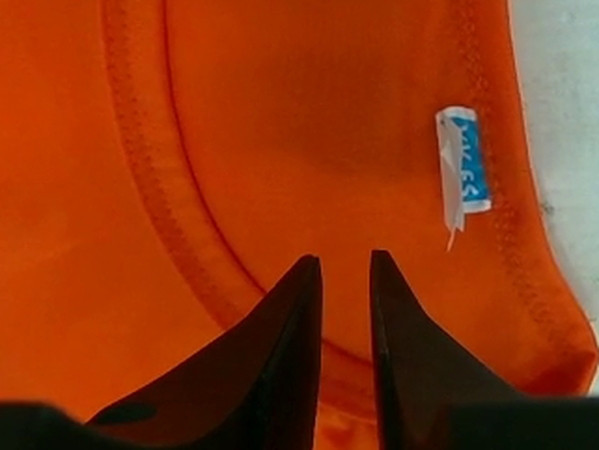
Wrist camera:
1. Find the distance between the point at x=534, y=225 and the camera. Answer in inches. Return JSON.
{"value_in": 6.4}
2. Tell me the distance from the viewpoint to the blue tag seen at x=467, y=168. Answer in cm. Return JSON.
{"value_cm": 16.2}
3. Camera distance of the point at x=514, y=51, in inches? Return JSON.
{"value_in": 5.8}
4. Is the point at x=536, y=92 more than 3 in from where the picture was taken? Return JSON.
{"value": true}
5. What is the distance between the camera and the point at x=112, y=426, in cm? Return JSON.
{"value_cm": 7.3}
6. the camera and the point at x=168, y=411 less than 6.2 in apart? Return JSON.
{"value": true}
